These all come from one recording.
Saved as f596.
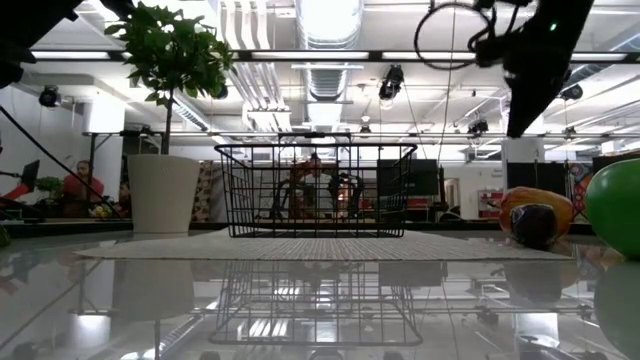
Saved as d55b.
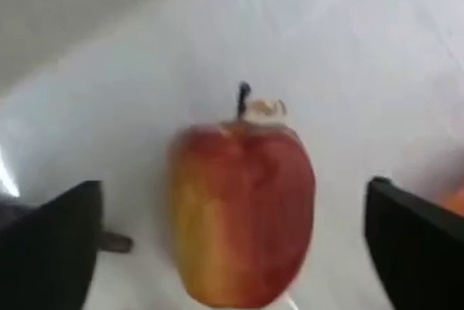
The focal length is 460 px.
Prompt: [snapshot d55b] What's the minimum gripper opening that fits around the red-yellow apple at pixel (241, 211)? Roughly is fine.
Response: Probably around 62 millimeters.

